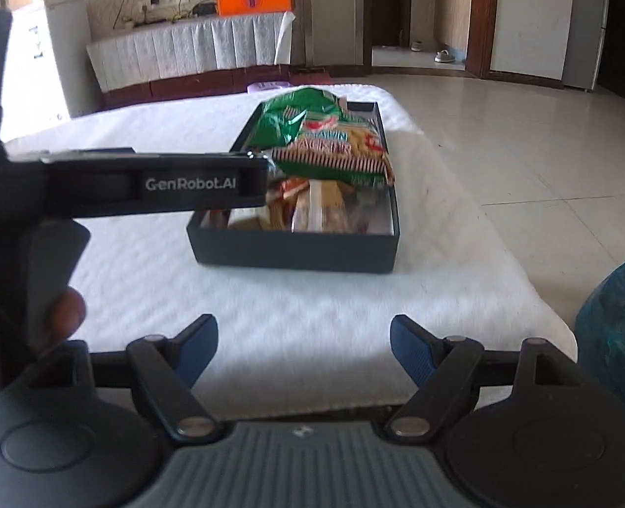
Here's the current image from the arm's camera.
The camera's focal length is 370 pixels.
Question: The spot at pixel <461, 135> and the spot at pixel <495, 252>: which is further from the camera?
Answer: the spot at pixel <461, 135>

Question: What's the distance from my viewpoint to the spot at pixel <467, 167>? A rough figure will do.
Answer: 1.3 m

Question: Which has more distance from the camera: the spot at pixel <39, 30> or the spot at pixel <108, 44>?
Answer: the spot at pixel <108, 44>

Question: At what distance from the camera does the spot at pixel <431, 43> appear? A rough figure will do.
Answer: 3.2 m

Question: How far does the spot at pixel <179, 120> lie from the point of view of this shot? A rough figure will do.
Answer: 0.6 m

